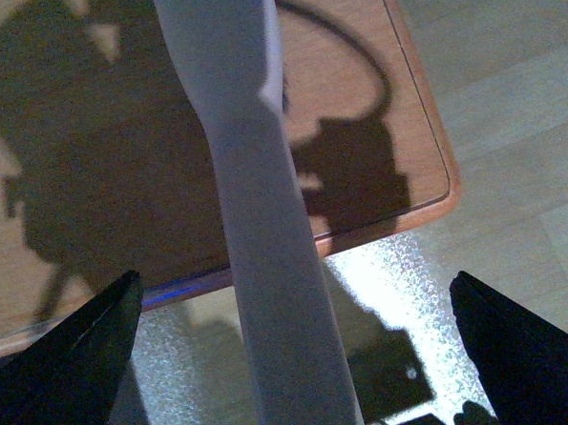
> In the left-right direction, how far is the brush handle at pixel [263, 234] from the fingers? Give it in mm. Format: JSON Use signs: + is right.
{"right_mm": -8}
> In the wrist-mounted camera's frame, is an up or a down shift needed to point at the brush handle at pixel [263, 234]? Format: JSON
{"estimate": "up"}
